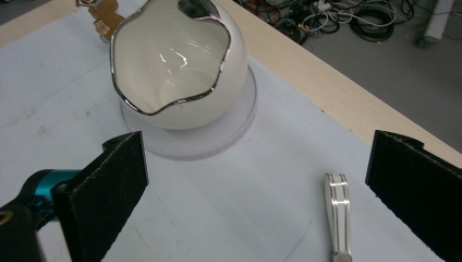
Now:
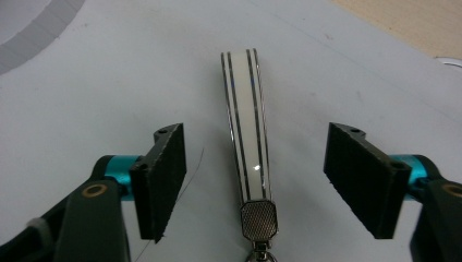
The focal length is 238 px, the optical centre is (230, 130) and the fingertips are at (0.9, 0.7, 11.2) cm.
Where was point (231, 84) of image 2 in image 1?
[334, 194]
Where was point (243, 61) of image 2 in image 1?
[339, 181]
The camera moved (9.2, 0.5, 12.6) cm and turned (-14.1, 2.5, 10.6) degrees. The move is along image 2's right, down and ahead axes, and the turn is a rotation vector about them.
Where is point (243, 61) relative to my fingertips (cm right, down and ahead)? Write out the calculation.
In image 1: (339, 181)
Lens distortion: small
Corrected for the turn = (339, 181) rotated by (14.1, -2.5, -10.6) degrees = (327, 102)
Parallax in x = 327 − 243 = 84 px
Pixels from centre = 327 − 230 = 97 px
Depth = (focal length × move right − pixels from centre × move ahead) ÷ parallax = (238 × 9.2 − 97 × 12.6) ÷ 84 = (2189.6 − 1222.2) ÷ 84 = 967.4 ÷ 84 = 11.5 cm
Right of the camera = (x − centre x) × depth ÷ focal length = (243 − 230) × 11.5 ÷ 238 = 0.6 cm
Down from the camera = (y − centre y) × depth ÷ focal length = (61 − 130) × 11.5 ÷ 238 = -3.3 cm
From the fingertips = (right, down, depth) − fingertips = (0.6, -3.3, 11.5) − (0.9, 0.7, 11.2) = (-0.3, -4.0, 0.3) cm
Is that point where the fingertips would close? no
